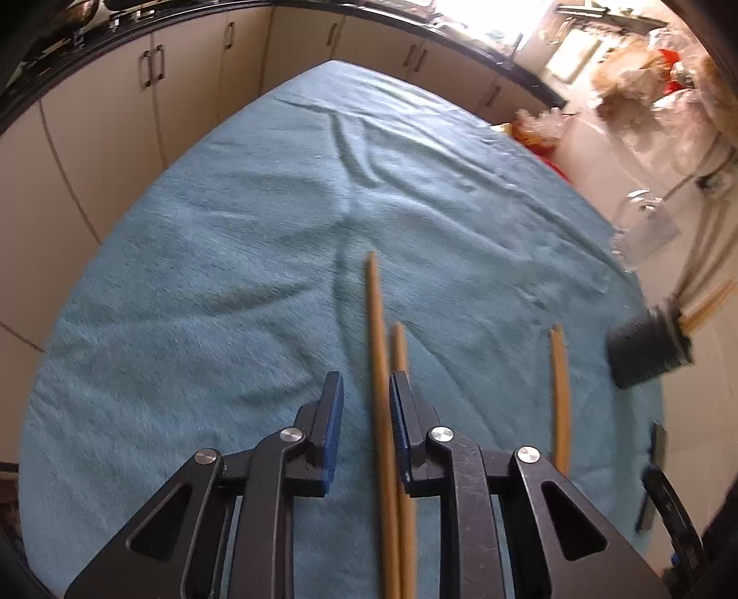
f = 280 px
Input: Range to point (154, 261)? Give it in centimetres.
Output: Point (154, 261) sits about 12.3 cm away.
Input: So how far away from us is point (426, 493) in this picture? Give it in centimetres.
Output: About 6.7 cm.
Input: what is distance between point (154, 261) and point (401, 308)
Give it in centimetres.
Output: 14.4 cm
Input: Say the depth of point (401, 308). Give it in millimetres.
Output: Around 162 mm.
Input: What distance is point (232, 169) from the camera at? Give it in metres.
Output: Close to 0.168 m.
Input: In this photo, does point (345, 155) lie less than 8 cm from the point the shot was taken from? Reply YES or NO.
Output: NO
